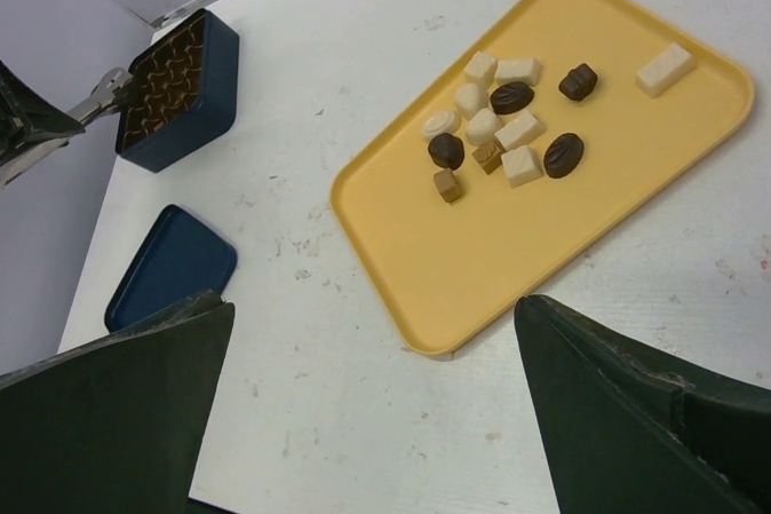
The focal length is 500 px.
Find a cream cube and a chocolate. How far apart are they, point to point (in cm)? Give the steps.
Cream cube: pixel (521, 161), depth ≈ 39.1 cm
Chocolate: pixel (510, 99), depth ≈ 41.7 cm
Offset across the image ≈ 5.7 cm
Depth offset = 41.7 - 39.1 = 2.6 cm
Straight-line distance = √(offset across the image² + depth offset²) = √(5.7² + 2.6²) = 6.3 cm
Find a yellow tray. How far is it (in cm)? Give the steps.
Location: (456, 257)
Opposite edges: (366, 269), (675, 27)
Size in pixels = √((675 - 366)² + (269 - 27)²) = 392 px
Physical size ≈ 30.9 cm
Distance from the camera = focal length · physical size / size in pixels = 500 · 30.9 / 392 = 39.4 cm
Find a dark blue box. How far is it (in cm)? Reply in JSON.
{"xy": [180, 113], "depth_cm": 63.0}
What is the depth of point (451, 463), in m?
0.360
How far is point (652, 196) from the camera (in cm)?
33.8
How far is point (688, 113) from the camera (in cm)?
34.5
